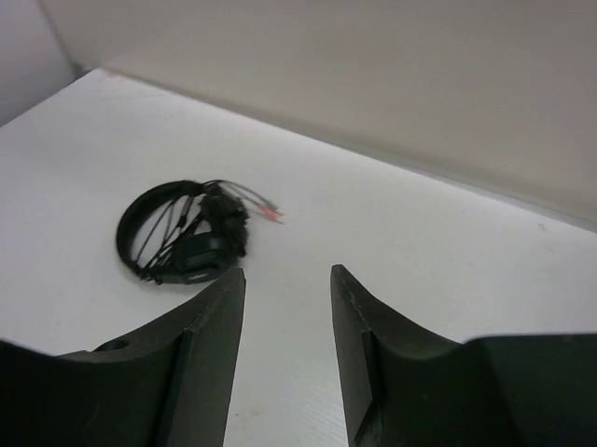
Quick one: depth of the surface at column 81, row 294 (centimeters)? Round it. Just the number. 50
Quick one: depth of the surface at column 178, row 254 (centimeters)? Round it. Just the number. 47
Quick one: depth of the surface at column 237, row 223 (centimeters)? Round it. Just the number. 50
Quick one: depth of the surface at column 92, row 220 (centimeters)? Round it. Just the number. 58
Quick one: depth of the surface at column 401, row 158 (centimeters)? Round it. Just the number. 65
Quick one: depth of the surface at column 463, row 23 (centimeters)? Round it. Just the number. 46
